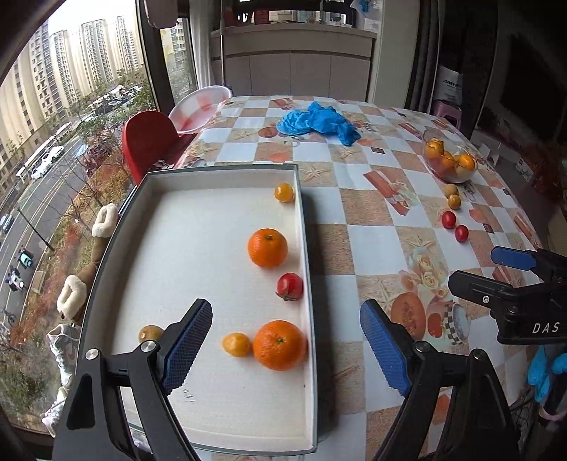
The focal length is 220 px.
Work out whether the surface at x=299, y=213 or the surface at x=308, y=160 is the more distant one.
the surface at x=308, y=160
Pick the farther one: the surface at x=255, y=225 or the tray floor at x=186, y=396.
the surface at x=255, y=225
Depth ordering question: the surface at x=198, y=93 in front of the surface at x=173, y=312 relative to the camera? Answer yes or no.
no
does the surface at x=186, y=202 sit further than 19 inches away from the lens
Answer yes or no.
no
